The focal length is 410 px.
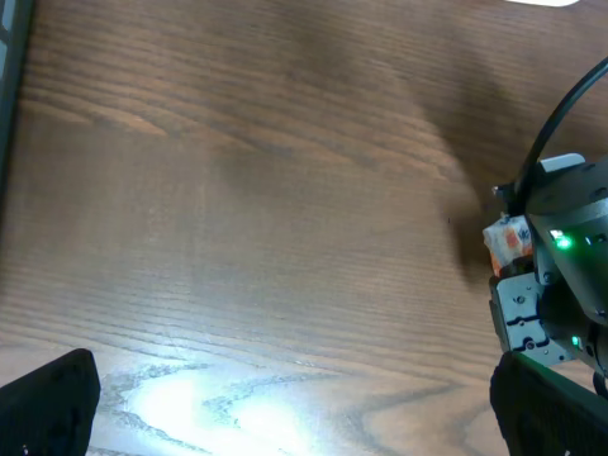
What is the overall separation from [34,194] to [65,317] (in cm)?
10.0

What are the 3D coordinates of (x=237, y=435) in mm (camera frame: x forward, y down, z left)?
(335, 170, 55)

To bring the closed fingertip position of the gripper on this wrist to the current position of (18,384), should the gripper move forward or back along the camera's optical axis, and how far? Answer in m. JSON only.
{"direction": "back", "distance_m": 0.023}

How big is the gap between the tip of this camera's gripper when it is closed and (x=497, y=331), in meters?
0.243

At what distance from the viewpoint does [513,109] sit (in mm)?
393

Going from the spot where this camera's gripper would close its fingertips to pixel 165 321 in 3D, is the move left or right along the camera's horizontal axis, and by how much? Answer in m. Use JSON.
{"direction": "left", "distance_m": 0.109}

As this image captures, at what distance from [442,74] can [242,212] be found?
8.86 inches

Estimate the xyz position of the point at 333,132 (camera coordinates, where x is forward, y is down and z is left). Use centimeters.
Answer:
(36.2, -8.4, -2.6)

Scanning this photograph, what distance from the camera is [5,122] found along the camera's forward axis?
0.965 feet

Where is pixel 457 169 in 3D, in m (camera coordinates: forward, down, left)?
(0.380, -0.054, -0.141)

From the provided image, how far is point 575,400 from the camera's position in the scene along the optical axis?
0.230 ft

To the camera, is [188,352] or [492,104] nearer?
[188,352]

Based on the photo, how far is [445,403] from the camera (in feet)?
1.197

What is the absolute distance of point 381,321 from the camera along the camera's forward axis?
36.0cm

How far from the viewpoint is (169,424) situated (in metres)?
0.326

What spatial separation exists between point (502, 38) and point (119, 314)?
0.427 m

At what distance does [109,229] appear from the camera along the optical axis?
327mm

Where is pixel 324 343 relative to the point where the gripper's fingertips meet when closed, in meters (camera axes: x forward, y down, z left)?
(0.255, 0.065, -0.021)

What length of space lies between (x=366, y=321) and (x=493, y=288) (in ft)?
0.381

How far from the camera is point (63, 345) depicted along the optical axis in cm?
31.7

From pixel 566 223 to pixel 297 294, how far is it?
21.8 centimetres

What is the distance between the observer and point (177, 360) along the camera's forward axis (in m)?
0.330

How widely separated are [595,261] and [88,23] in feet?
1.269

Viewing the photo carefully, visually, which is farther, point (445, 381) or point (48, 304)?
point (445, 381)

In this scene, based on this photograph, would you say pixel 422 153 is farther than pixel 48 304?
Yes
